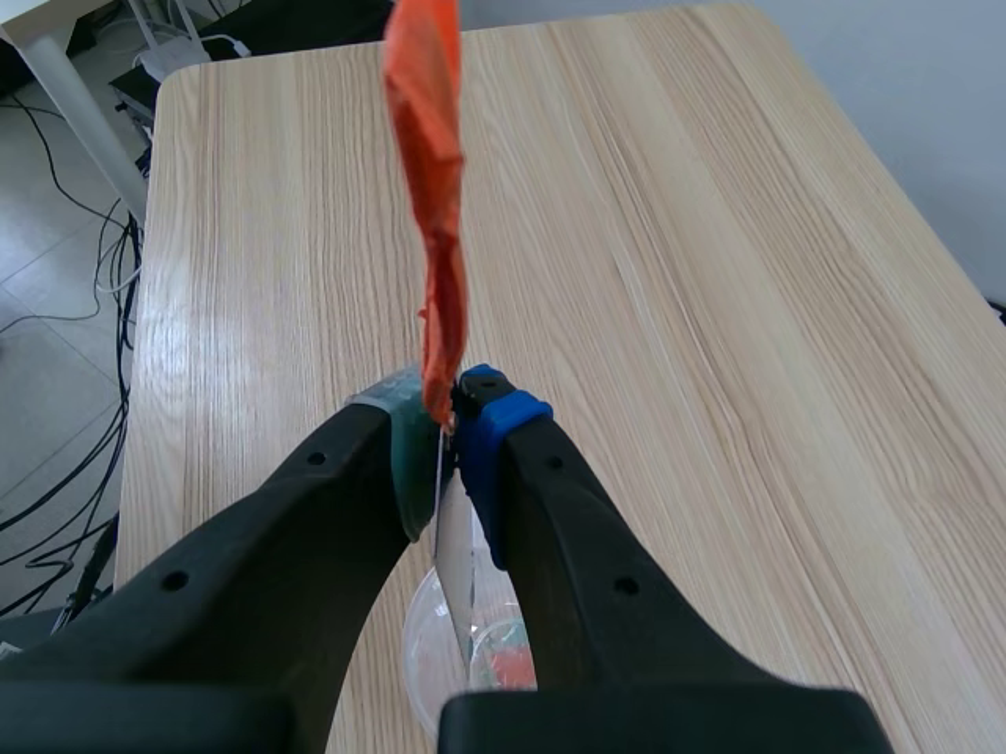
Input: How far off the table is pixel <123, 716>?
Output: around 0.303 m
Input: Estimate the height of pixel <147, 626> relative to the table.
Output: around 0.293 m
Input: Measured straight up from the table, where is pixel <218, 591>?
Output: around 0.289 m
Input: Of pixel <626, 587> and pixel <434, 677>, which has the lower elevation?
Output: pixel <434, 677>
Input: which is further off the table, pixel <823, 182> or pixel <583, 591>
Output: pixel <583, 591>
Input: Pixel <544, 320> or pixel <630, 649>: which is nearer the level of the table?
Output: pixel <544, 320>
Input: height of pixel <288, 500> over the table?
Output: around 0.279 m
